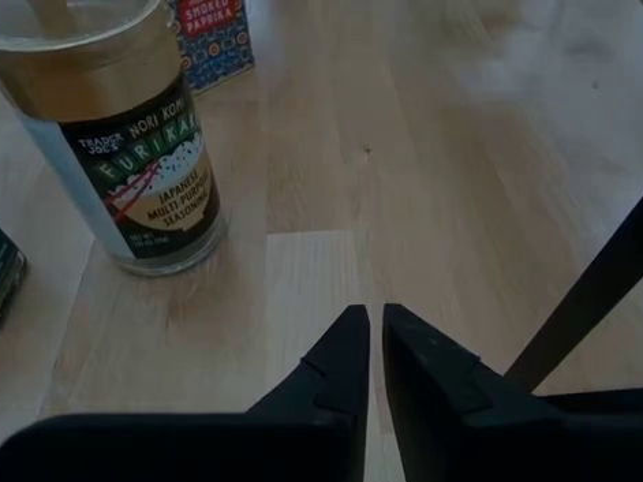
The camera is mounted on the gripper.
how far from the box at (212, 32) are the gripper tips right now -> ~25.4 cm.
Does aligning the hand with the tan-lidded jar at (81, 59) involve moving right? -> No.
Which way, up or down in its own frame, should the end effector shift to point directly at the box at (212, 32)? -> Up.
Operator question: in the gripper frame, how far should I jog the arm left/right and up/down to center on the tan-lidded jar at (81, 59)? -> Left 8.5 cm / up 6.2 cm.
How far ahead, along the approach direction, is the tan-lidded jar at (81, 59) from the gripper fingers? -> ~4.6 cm.
